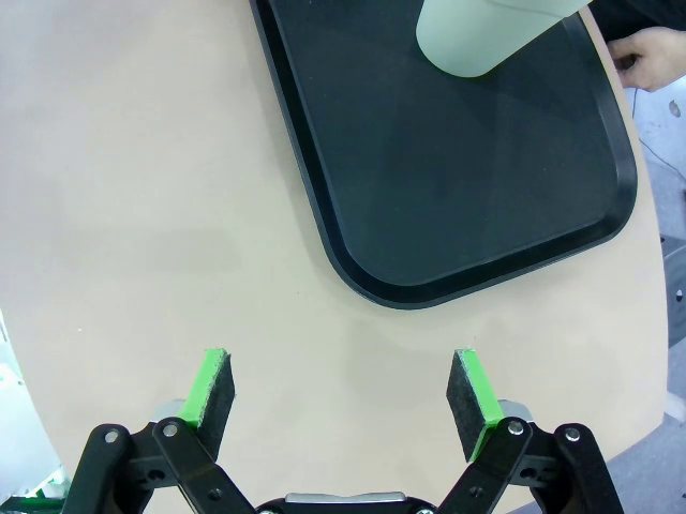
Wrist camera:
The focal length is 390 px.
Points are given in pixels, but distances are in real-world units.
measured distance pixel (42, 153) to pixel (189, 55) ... 155 millimeters
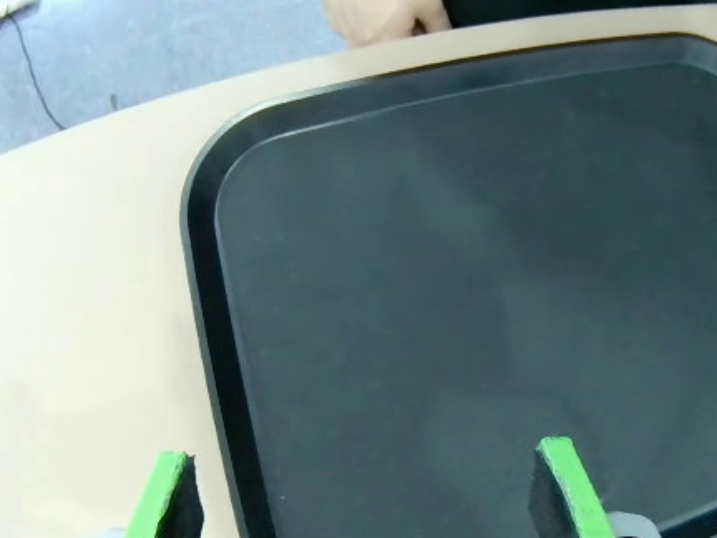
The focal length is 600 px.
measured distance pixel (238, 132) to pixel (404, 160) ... 84 millimeters
